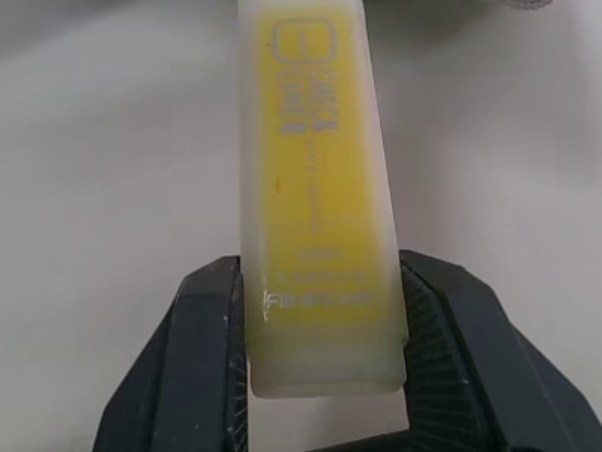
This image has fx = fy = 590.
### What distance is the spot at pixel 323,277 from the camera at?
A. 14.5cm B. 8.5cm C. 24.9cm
B

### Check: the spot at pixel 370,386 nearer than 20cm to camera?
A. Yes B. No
A

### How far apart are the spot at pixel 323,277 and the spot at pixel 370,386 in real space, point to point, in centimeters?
1.6cm

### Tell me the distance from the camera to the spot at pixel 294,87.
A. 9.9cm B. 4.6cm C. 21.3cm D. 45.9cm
A

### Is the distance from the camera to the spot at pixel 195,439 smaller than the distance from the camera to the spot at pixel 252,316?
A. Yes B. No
A

